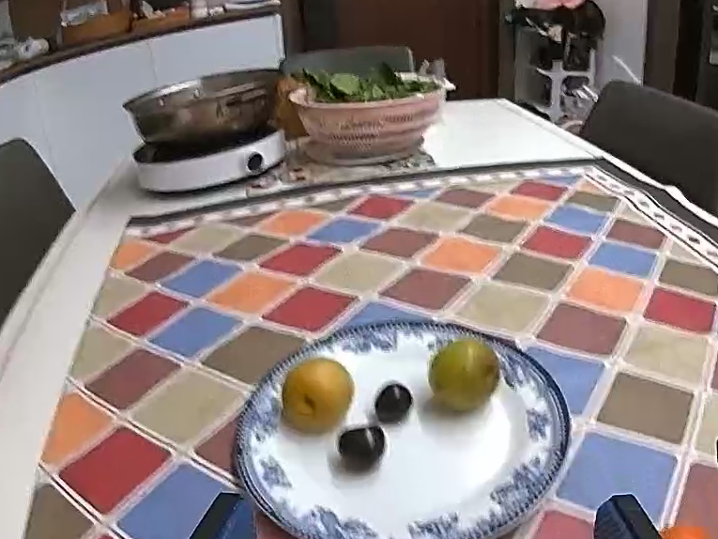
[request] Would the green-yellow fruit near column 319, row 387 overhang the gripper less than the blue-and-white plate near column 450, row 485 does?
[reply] Yes.
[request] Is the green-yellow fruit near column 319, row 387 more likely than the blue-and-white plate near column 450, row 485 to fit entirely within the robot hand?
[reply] Yes.
